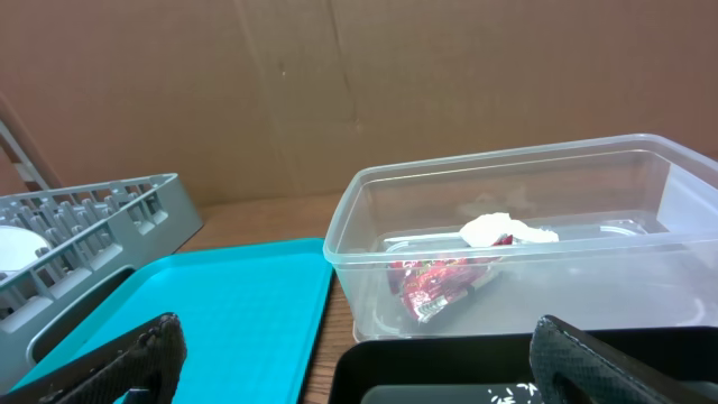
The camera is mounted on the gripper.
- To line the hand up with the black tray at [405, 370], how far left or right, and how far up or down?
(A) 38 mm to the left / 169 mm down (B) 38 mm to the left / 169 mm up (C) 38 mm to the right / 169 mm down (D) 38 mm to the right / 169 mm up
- C
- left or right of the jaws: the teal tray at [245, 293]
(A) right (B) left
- B
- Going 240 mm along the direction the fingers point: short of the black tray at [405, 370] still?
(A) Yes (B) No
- B
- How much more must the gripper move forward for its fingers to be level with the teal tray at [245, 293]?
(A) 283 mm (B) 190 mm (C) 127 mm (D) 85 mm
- A
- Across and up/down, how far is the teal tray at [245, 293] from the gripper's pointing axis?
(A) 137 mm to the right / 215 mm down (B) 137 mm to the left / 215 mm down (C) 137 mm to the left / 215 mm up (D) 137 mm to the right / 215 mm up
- B
